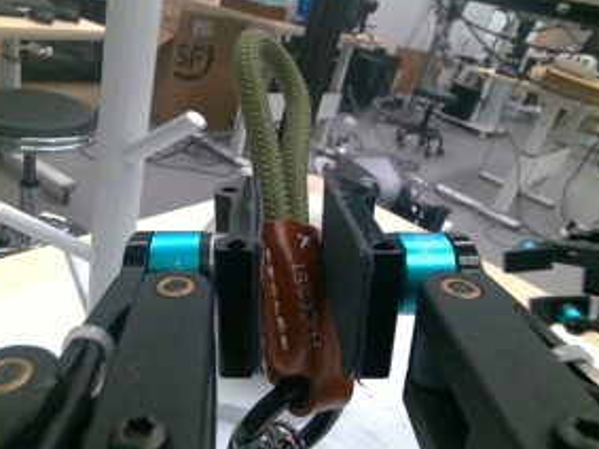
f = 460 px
<question>Along the viewing direction, how far away is the point at x=183, y=70, in feet?</question>
<answer>The point at x=183, y=70 has a depth from the camera of 8.0 feet.</answer>
<question>Give me the range from the camera to the point at x=492, y=181. Give it in feet.</question>
<answer>The point at x=492, y=181 lies at roughly 11.6 feet from the camera.</answer>
<question>Compute the depth of the keychain at x=282, y=223 in camera coordinates. Give it in feet.</question>
<answer>Seen from the camera, the keychain at x=282, y=223 lies at a depth of 0.4 feet.</answer>
